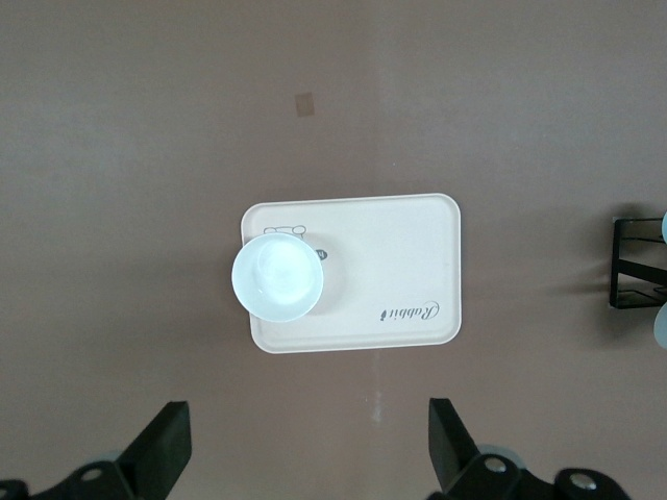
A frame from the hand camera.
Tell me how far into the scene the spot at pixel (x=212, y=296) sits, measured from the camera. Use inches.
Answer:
about 23.1 inches
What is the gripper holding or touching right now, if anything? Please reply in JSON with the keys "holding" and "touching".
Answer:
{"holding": null, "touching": null}
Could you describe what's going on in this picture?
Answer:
A white rectangular tray with rounded corners lies on a plain brownish-grey surface, with a pale round bowl resting over its left side. A black rack-like object with pale blue pieces is partly visible at the right edge. Two dark gripper parts reach in from the bottom of the view.
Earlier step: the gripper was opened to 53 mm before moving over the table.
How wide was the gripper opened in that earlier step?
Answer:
53 mm
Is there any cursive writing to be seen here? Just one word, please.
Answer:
Yes
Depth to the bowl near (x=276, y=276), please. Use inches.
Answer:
about 22.3 inches
